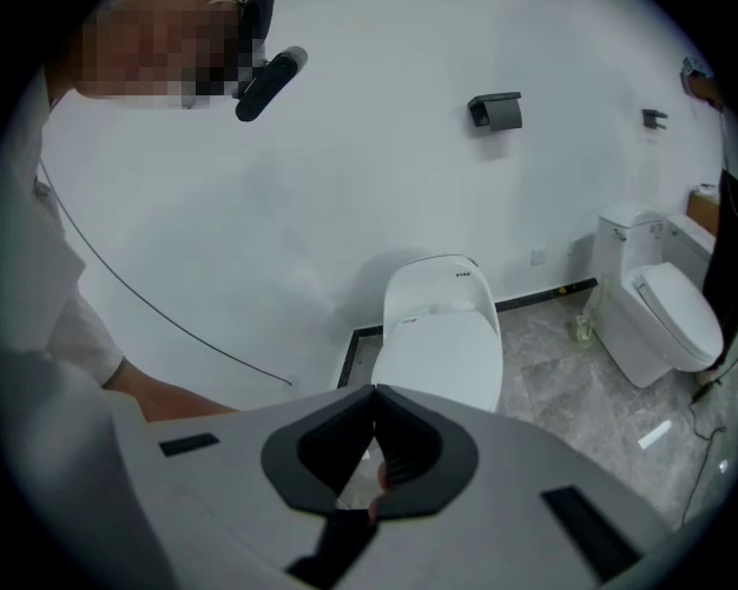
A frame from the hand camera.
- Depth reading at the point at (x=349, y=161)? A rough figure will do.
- Roughly 0.63 metres.
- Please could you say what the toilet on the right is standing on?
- The toilet on the right is standing on a grey tiled floor.
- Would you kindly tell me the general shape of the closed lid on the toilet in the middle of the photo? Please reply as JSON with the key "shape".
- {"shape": "rounded oval"}
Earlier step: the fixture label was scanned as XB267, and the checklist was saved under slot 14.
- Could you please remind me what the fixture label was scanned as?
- The fixture label was scanned as XB267.
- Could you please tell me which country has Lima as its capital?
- Peru
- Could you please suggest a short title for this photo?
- Gripper in a bathroom showroom
